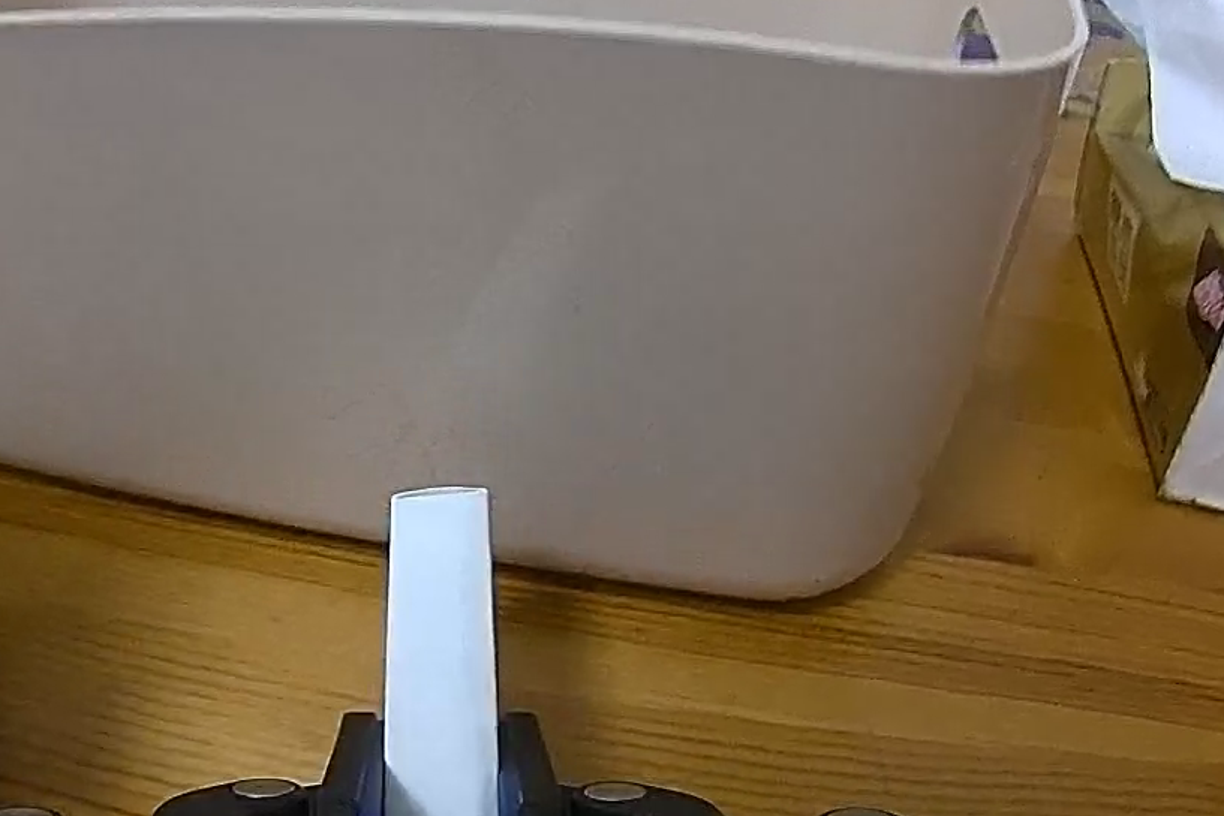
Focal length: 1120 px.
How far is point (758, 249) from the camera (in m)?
0.145
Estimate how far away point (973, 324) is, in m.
0.159
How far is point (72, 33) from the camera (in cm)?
14.2
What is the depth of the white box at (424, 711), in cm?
13.4
